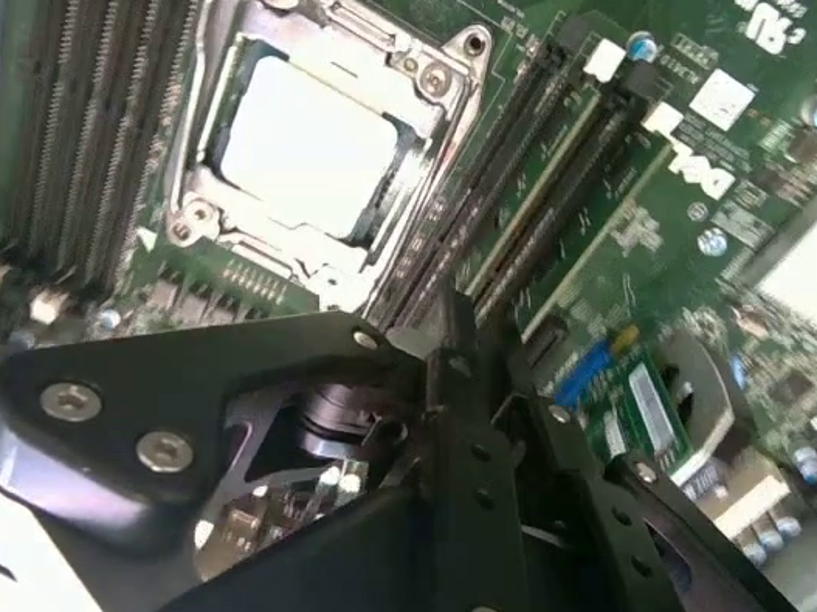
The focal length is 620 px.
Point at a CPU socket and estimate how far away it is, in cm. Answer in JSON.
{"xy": [326, 124], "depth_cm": 17.3}
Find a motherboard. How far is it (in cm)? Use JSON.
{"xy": [673, 183], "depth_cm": 18.2}
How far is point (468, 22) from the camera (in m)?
0.163
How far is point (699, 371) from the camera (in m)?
0.164
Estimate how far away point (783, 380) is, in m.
0.214
